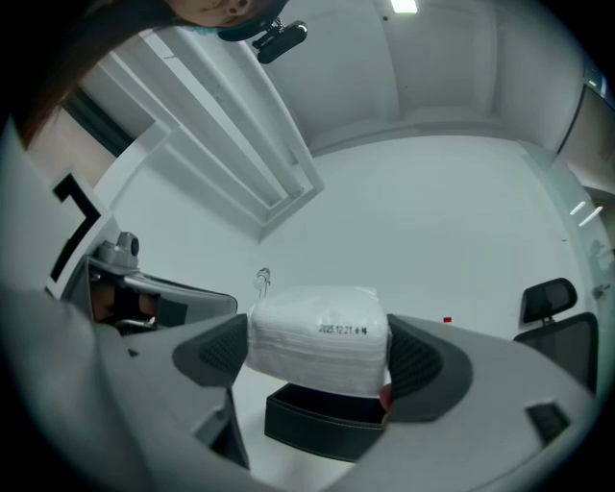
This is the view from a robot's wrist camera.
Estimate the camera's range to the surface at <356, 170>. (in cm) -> 104.7 centimeters.
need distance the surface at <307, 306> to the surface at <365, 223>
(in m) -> 0.827 meters.
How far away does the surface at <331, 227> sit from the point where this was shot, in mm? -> 917 millimeters.
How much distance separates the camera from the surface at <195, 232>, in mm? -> 707 millimeters.
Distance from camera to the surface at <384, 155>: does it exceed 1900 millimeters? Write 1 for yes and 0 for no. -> 0
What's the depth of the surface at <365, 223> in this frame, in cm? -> 82.4 centimeters.
